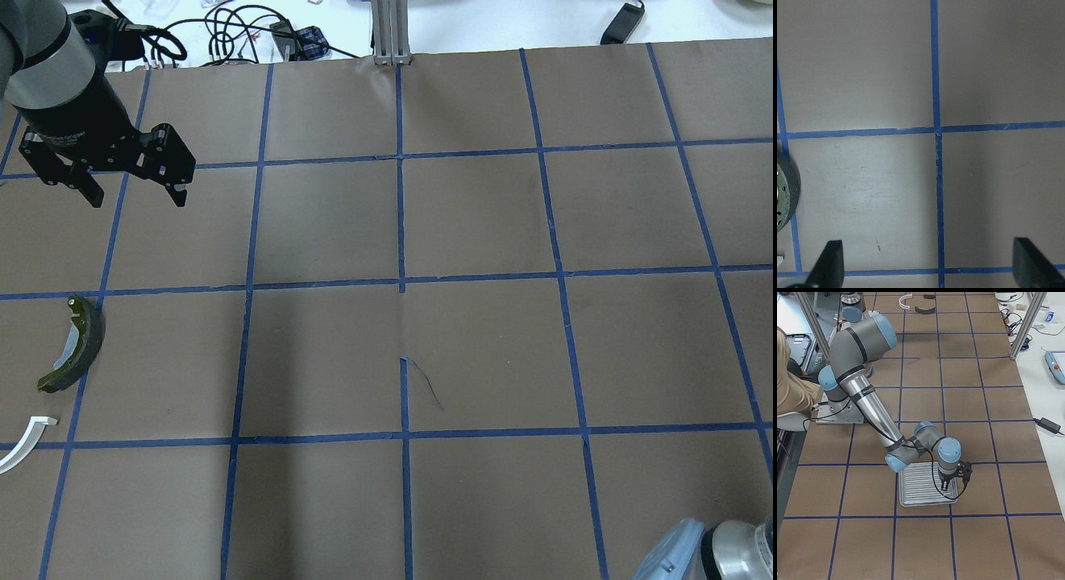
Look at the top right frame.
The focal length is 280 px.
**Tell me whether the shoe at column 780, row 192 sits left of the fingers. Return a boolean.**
true

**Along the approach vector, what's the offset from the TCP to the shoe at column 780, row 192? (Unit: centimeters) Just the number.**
26.2

